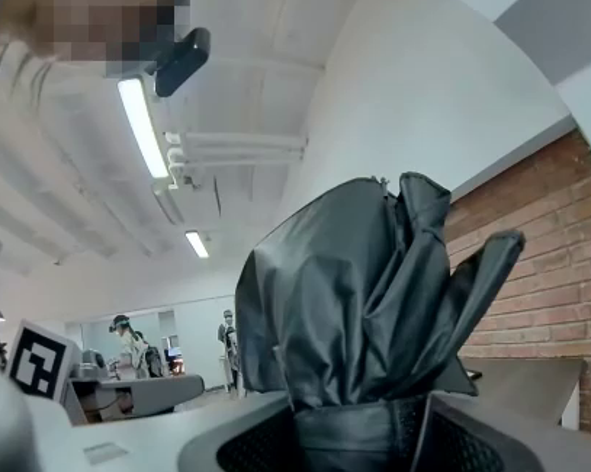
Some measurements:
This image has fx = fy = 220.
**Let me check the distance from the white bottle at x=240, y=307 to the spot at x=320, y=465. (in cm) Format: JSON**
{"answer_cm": null}

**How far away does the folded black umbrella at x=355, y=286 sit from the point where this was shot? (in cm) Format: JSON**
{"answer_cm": 8.2}

